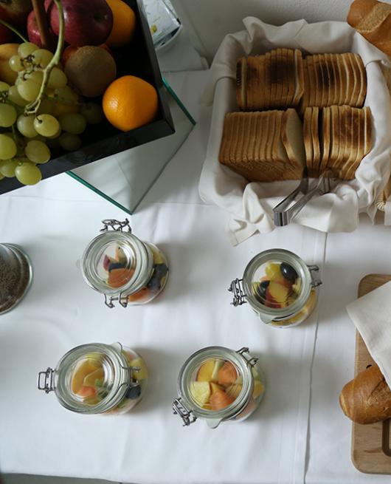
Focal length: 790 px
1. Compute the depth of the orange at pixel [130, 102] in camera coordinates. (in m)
0.971 m
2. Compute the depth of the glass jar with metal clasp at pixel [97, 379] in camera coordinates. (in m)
1.051 m
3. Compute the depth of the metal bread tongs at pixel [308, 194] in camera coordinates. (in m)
1.072 m
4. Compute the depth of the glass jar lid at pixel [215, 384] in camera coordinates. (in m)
1.016 m
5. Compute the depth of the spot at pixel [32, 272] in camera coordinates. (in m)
1.207 m
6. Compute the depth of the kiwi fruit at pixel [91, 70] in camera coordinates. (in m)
0.974 m
